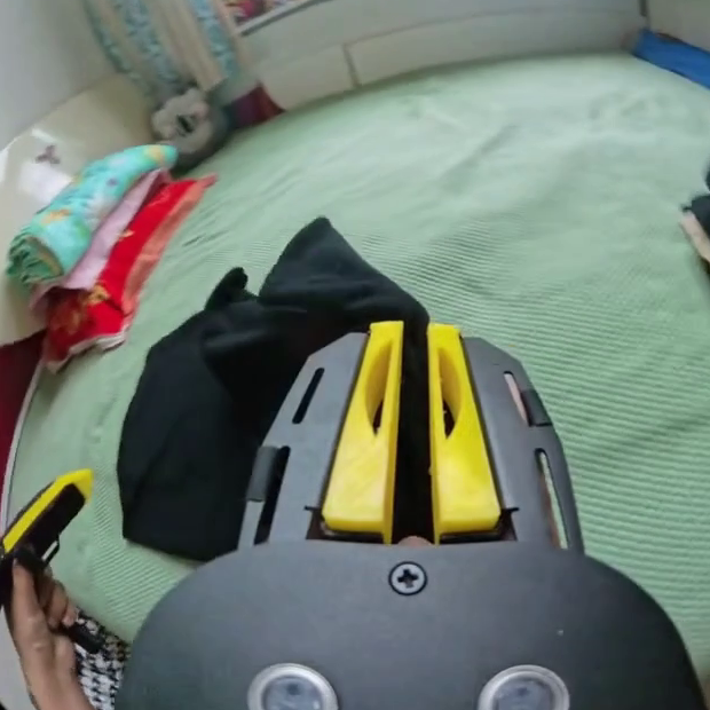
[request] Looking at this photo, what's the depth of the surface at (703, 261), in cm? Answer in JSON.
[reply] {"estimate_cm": 22.0}
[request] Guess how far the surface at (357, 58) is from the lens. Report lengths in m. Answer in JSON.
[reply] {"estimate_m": 1.122}
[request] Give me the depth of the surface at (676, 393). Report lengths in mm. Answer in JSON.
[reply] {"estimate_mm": 195}
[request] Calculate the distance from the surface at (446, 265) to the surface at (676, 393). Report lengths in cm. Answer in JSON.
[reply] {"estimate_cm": 30.5}
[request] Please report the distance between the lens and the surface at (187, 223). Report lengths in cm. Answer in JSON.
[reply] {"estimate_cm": 92.3}
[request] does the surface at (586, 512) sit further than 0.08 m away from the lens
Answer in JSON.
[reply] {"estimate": true}
